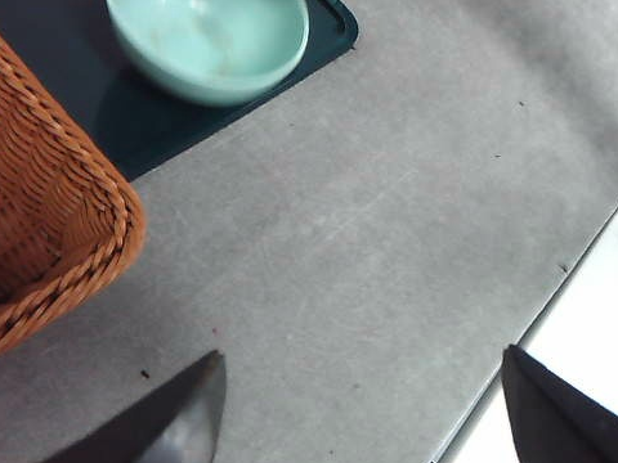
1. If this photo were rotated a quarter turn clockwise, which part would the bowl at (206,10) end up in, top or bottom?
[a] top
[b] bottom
a
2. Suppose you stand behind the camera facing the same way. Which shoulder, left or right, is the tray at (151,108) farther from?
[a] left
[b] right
b
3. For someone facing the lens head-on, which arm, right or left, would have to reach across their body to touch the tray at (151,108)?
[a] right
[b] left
b
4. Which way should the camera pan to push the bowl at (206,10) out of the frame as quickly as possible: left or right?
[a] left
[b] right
b
